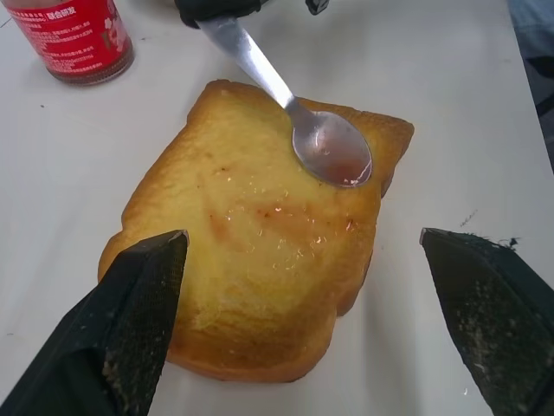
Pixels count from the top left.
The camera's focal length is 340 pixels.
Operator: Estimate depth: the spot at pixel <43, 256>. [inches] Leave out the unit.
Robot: 6.5
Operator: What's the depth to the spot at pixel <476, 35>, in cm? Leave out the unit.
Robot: 25.7
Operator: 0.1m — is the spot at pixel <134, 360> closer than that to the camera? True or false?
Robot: True.
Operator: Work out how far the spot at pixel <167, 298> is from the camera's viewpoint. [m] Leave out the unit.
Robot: 0.085
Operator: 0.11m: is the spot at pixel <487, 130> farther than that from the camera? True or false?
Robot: True.
